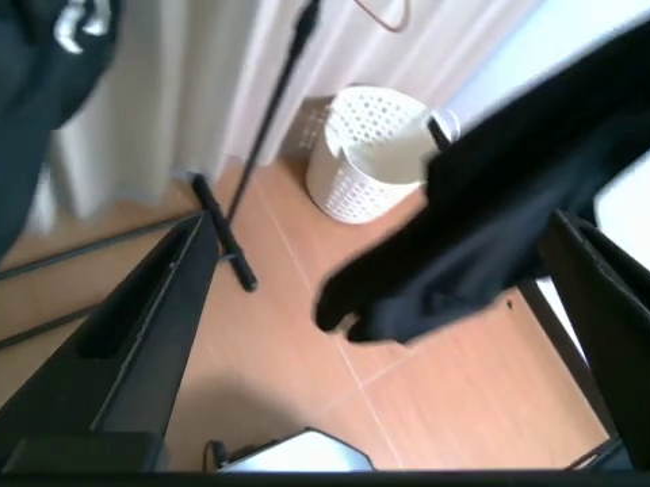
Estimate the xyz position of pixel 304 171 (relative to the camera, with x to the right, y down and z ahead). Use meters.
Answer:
(-0.075, -0.266, 1.637)

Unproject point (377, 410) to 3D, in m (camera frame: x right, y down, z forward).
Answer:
(0.159, 0.507, 1.334)

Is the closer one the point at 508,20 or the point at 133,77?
the point at 133,77

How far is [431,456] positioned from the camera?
1.328 m

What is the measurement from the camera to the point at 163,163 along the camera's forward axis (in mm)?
1213

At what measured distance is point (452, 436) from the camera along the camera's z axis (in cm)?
138.2

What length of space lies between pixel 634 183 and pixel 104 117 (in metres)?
1.470

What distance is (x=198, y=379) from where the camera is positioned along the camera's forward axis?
119.7cm

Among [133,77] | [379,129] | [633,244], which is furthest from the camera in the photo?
[379,129]

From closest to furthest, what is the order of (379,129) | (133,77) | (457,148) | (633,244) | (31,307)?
(457,148) → (133,77) → (31,307) → (633,244) → (379,129)

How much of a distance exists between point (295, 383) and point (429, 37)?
109.8cm

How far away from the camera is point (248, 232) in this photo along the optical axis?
4.751 feet

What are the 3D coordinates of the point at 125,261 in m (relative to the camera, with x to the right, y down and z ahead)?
(-0.557, 0.051, 1.268)

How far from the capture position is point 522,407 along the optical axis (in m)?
1.518

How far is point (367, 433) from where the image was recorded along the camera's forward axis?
1292 millimetres

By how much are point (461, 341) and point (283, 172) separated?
87.5 cm

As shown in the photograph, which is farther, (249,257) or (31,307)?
(249,257)

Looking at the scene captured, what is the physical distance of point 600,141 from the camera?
389 mm

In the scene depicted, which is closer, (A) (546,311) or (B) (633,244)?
(B) (633,244)

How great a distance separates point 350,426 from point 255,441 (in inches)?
10.98

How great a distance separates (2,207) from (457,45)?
1.332m

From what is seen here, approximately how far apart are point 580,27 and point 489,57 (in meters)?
0.323

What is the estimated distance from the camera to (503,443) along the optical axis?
143.1 centimetres
